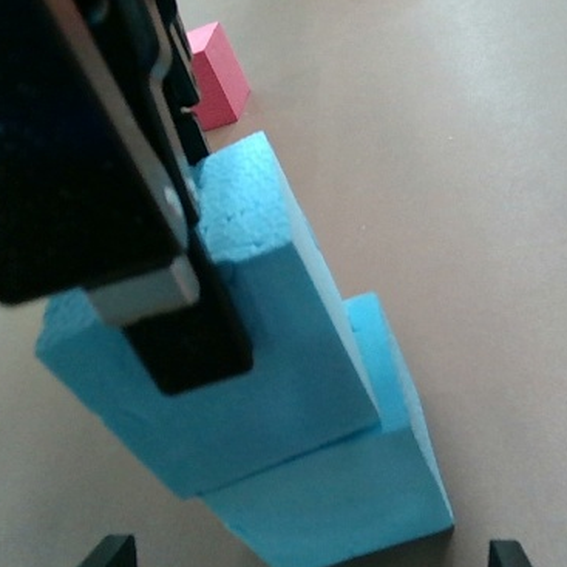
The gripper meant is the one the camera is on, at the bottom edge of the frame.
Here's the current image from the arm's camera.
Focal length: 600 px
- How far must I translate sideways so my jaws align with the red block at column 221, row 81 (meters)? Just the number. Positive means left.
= 0.091
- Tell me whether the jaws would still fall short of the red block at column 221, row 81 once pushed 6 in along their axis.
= Yes
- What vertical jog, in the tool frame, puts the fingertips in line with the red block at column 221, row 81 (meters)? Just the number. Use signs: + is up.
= 0.220
